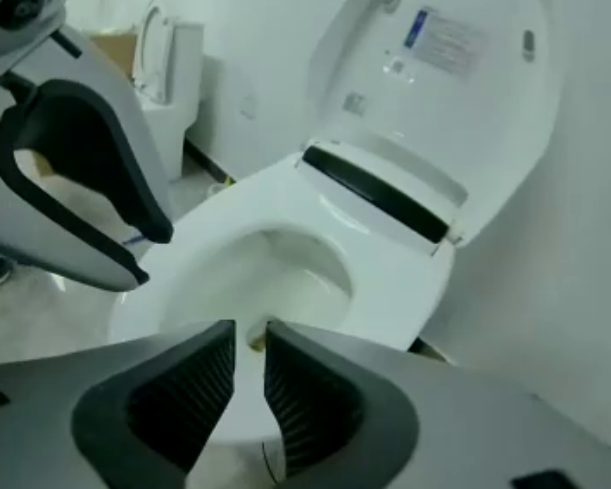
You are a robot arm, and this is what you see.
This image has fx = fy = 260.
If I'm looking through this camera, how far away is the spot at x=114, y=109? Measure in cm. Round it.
9 cm
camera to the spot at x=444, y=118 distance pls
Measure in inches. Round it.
16 in
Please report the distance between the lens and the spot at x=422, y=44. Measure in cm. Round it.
39 cm
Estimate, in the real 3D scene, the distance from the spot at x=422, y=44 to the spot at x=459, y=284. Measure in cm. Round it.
54 cm
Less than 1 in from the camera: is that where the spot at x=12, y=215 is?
No
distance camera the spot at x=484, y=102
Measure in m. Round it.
0.37 m
